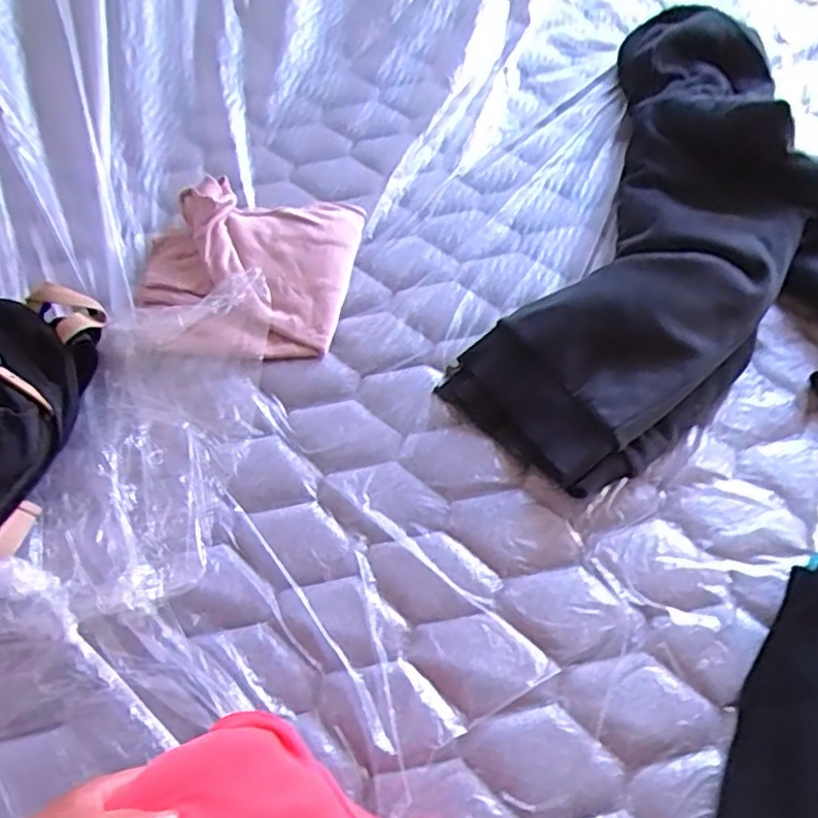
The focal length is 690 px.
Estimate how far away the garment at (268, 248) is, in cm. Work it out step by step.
Edge pixels: (146, 256), (344, 301)
Actual size ≈ 25.7 cm
Apparent size = sqrt((344 - 146)^2 + (301 - 256)^2) = 203 px
Distance = focal length * actual size / apparent size = 690 * 25.7 / 203 = 87.4 cm
